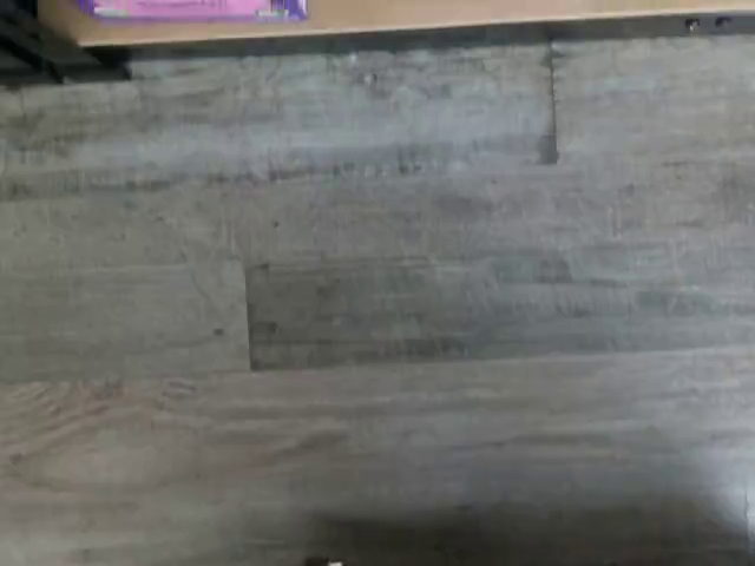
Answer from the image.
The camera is 539 mm above the floor.
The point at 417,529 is 0 mm above the floor.
